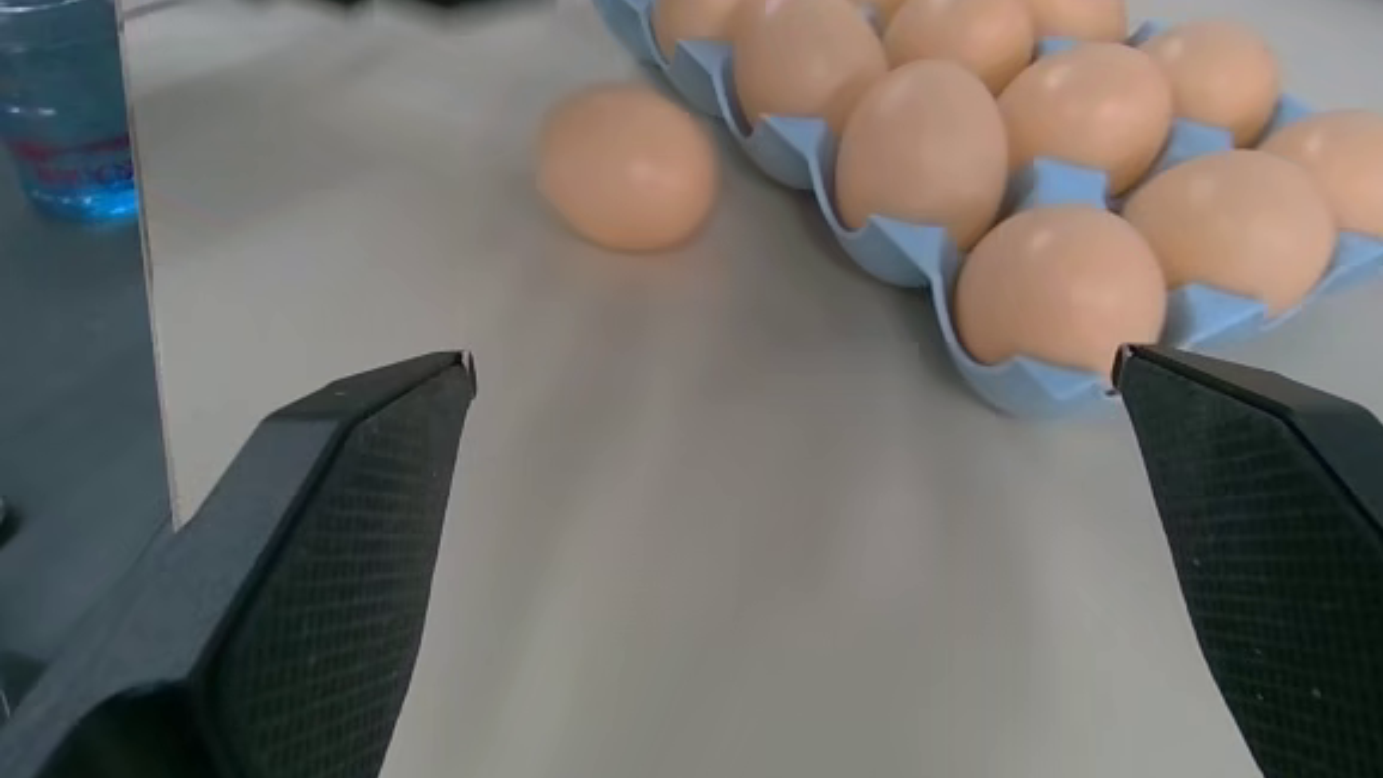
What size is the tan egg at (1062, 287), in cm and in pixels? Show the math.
Real size ≈ 4.1 cm
Edge pixels: (960, 277), (1165, 298)
Size in pixels = sqrt((1165 - 960)^2 + (298 - 277)^2) = 206 px
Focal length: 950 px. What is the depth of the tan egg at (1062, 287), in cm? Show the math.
Depth = focal length * real size / size in pixels = 950 * 4.1 / 206 = 18.9 cm
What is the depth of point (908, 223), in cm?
21.4
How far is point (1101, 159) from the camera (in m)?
0.228
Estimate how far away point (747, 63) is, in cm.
24.8
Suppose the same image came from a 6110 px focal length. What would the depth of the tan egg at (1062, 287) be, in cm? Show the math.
Depth = focal length * real size / size in pixels = 6110 * 4.1 / 206 = 121.6 cm
